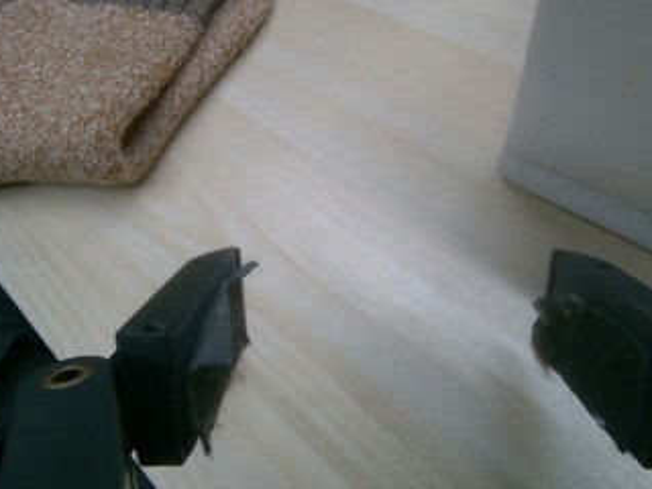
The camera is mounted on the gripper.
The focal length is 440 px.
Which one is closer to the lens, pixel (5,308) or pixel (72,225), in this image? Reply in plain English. For pixel (5,308) versus pixel (72,225), closer to the camera is pixel (72,225).
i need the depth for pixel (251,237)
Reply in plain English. Seen from the camera, pixel (251,237) lies at a depth of 15.7 centimetres.
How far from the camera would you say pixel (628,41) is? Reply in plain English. Pixel (628,41) lies at roughly 8.9 centimetres from the camera.
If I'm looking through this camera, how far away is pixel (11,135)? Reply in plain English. From the lens, pixel (11,135) is about 16.7 centimetres away.
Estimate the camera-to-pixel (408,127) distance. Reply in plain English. The distance between the lens and pixel (408,127) is 16.7 centimetres.
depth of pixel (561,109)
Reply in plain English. Along the camera's viewing axis, pixel (561,109) is 11.3 centimetres out.
